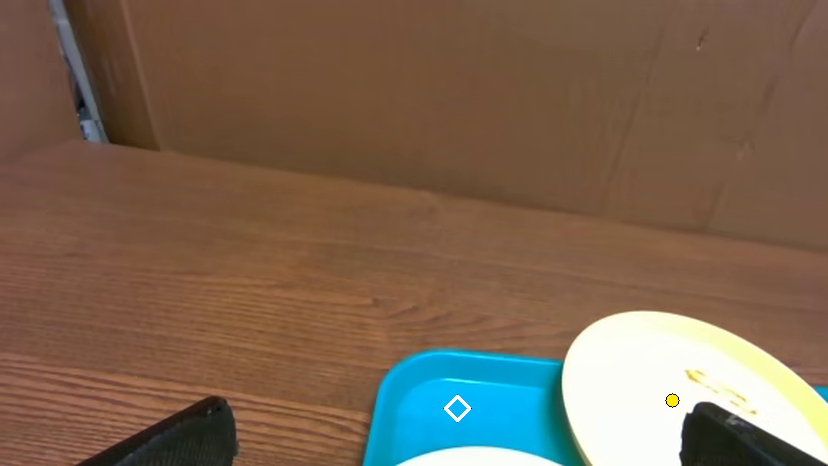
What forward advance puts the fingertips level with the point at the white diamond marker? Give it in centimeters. 16.2
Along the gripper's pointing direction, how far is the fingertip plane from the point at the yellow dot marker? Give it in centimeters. 17.2
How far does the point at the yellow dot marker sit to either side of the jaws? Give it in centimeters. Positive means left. -14.7
